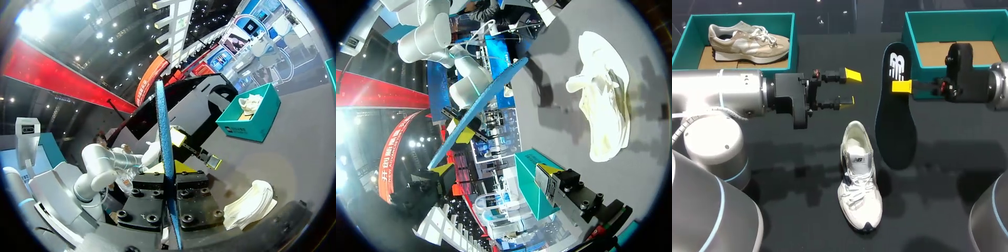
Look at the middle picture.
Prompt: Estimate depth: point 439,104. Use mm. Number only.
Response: 2269

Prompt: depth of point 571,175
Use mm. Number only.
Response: 64

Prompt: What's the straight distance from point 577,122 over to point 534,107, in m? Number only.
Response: 0.321

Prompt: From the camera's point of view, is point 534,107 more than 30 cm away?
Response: yes

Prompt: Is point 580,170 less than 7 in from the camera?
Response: no

